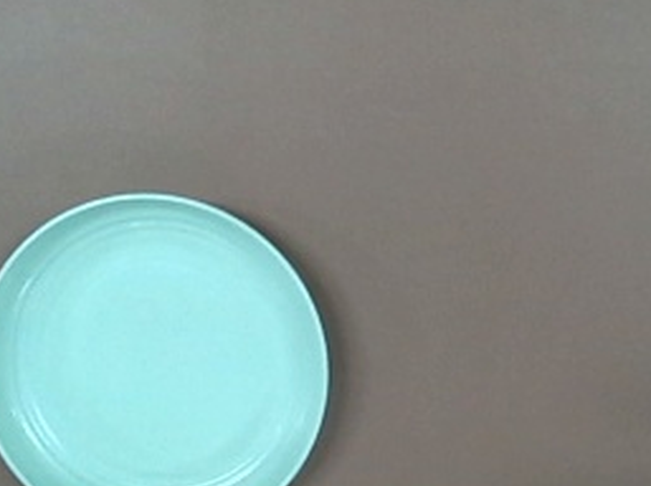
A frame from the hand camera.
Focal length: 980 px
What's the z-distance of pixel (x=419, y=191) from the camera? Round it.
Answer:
approximately 22 in
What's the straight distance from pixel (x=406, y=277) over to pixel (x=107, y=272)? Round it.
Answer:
approximately 7 in
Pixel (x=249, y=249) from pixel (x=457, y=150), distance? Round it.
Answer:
approximately 5 in
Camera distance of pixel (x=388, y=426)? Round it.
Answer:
approximately 22 in
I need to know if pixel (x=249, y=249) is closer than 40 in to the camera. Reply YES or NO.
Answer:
YES
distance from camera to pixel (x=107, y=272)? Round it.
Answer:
approximately 22 in
